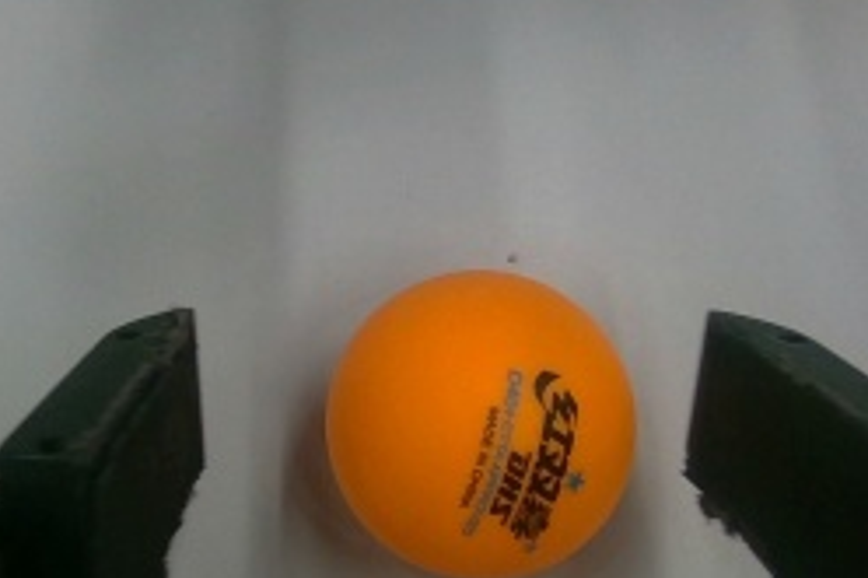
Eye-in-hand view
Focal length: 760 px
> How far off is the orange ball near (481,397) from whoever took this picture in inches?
3.3 in.
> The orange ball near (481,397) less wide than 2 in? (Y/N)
Y.
